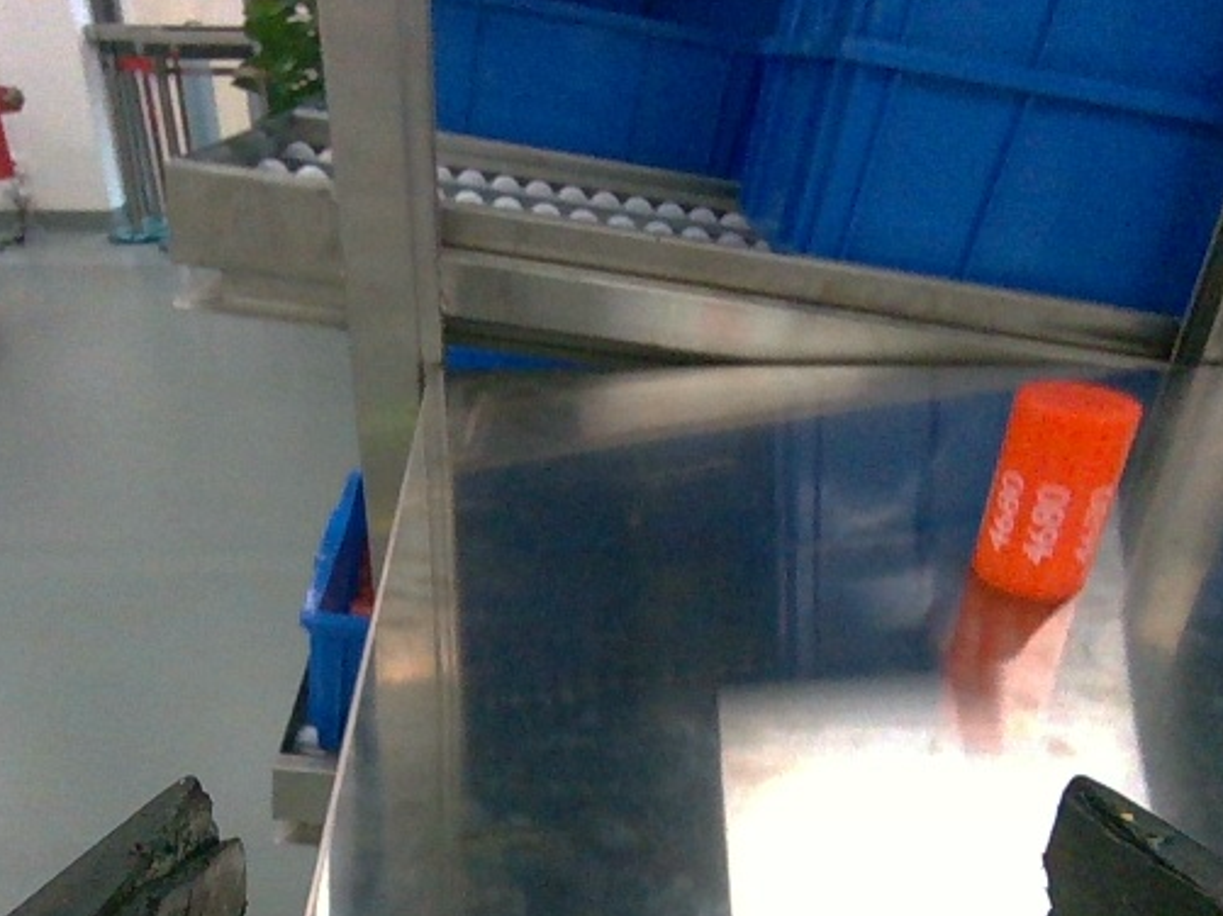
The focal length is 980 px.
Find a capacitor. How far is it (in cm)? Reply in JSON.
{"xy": [1056, 493], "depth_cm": 39.7}
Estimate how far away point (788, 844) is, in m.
0.293
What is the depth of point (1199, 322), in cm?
72.5
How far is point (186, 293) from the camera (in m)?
0.724
